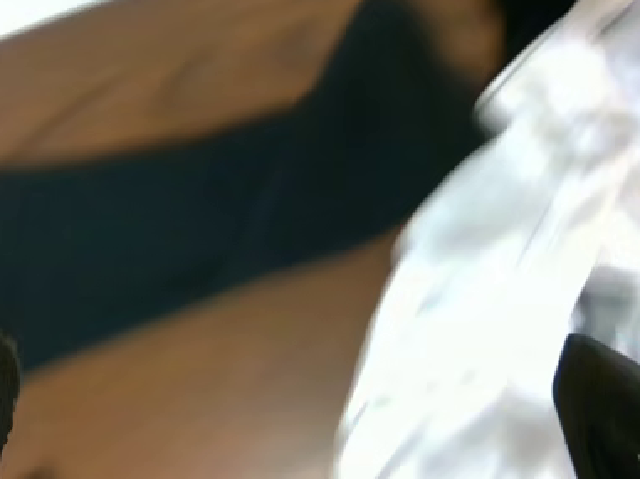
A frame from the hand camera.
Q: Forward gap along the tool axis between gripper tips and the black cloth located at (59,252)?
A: 0.26 meters
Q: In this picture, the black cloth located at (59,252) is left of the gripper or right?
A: left
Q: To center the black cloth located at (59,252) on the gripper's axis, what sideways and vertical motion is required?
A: 0.17 meters to the left / 0.14 meters down
